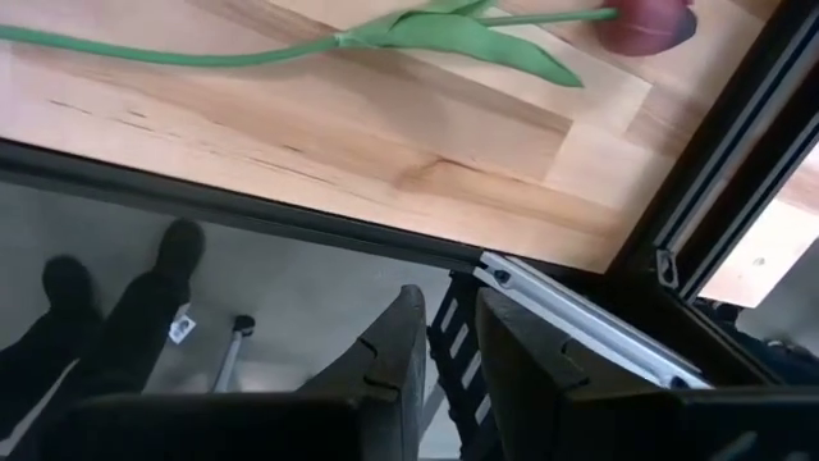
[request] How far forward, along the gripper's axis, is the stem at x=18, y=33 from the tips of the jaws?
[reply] 3.6 inches
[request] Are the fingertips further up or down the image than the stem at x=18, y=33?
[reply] down
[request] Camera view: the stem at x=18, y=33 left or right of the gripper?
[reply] left
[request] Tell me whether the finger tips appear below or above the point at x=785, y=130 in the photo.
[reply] below
